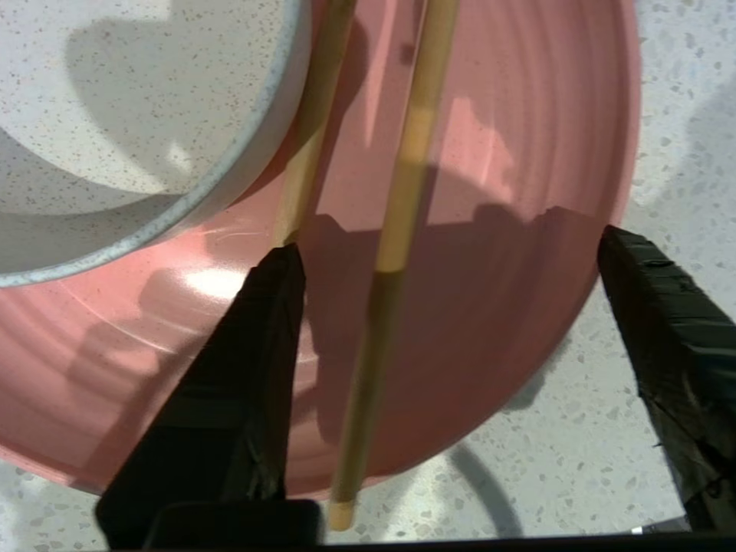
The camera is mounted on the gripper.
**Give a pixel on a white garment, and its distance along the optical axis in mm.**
can't see any white garment

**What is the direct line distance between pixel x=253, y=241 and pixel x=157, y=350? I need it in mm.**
42

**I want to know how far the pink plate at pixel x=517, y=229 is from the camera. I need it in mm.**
145

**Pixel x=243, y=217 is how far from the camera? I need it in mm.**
149

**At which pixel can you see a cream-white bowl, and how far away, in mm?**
x=97, y=115, 143 mm

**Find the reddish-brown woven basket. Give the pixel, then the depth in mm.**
can't see any reddish-brown woven basket

